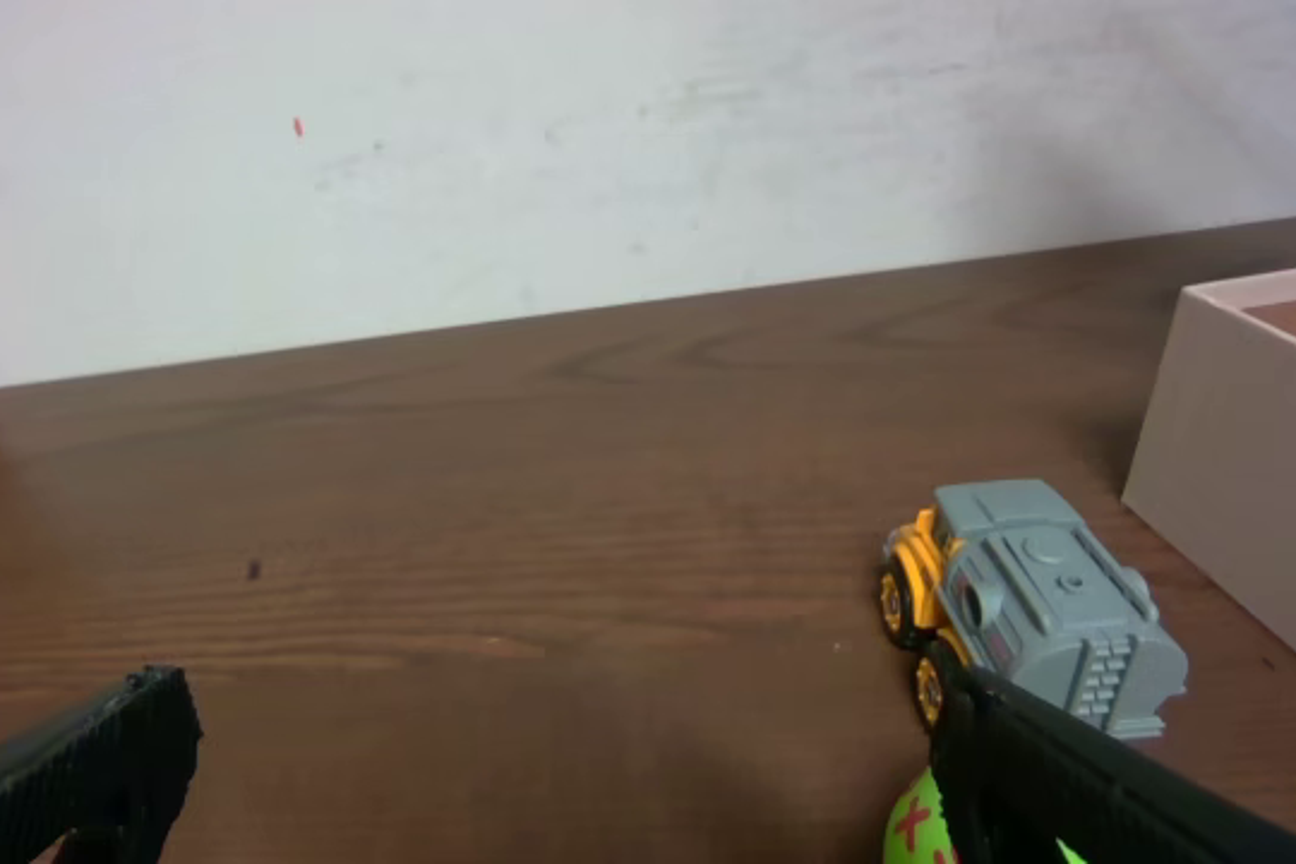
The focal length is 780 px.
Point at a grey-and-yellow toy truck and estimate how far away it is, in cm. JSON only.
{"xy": [1006, 584], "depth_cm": 23.0}
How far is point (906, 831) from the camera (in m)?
0.207
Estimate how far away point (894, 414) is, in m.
0.428
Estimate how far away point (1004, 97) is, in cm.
51.6
